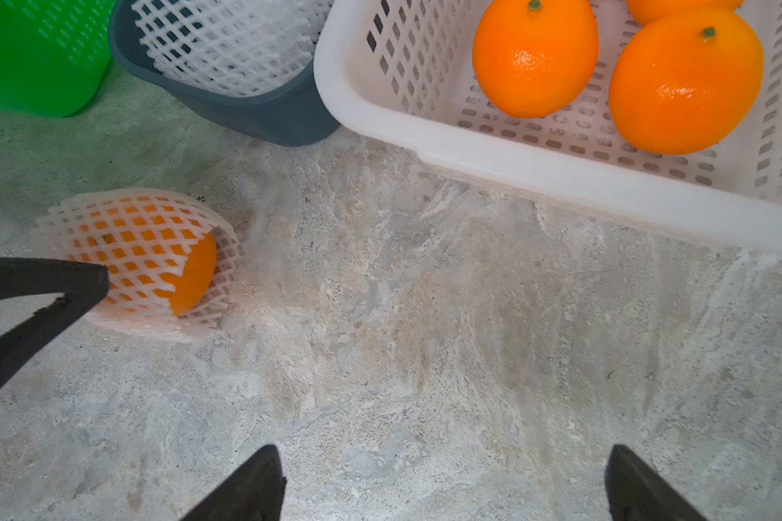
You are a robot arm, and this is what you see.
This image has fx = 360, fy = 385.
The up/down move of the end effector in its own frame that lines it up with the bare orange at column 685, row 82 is 8.0 centimeters up.
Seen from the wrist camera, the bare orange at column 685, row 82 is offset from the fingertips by 13.0 centimeters right.
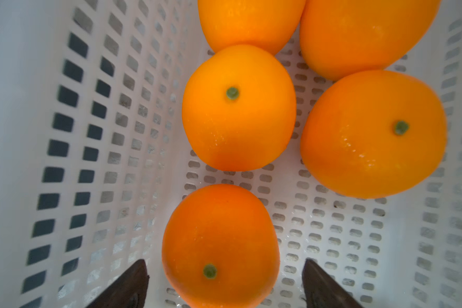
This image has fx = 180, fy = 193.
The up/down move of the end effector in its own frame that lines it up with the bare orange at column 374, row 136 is 5.9 centimeters up.
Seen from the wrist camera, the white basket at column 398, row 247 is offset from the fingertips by 14.0 centimeters right.
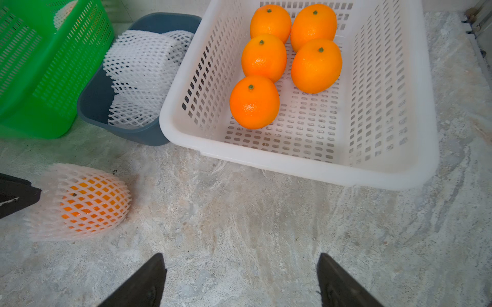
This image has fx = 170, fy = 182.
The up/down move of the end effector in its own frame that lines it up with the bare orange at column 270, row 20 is 15.9 centimeters up.
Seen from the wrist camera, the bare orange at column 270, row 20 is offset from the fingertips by 5.3 centimeters right.
